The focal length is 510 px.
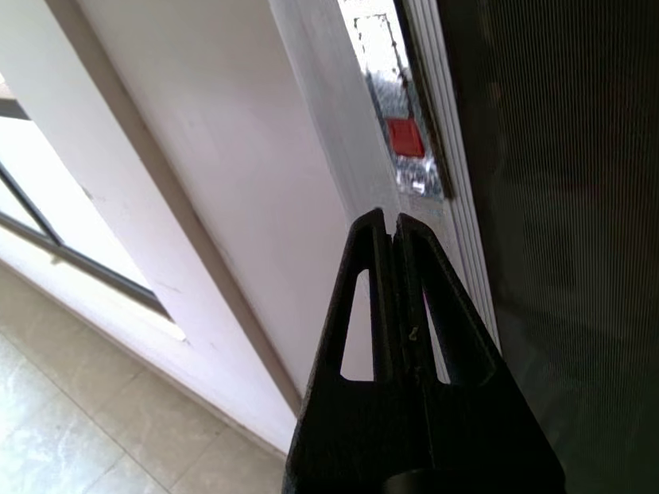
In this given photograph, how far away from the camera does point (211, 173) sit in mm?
780

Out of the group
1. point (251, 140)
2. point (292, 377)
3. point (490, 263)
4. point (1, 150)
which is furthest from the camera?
point (1, 150)

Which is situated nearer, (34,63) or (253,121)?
(253,121)

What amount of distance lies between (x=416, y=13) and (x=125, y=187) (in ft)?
2.477

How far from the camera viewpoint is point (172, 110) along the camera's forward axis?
2.398 feet

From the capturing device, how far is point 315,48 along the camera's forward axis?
0.440m

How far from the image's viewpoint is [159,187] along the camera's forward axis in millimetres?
868

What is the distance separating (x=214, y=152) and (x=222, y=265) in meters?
0.306

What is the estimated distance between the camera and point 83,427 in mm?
2080

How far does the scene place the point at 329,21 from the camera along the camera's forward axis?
40.8 cm

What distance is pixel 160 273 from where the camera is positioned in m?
1.194

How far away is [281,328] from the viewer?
3.329ft

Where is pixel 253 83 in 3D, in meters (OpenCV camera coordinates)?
(-0.084, -0.181, 0.572)

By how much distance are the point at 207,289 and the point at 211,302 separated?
44 mm

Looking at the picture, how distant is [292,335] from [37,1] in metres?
0.666

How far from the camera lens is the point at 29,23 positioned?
768 mm

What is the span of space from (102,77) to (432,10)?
1.902ft

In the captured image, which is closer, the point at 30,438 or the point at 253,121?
the point at 253,121

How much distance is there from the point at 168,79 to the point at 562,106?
1.699ft

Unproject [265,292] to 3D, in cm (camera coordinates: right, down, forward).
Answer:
(-11.7, 8.2, 94.5)

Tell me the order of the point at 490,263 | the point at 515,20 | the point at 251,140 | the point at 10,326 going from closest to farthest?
the point at 515,20 < the point at 490,263 < the point at 251,140 < the point at 10,326

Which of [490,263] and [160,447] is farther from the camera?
[160,447]

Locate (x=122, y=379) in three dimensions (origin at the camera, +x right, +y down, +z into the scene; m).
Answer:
(-0.879, 0.560, 2.216)
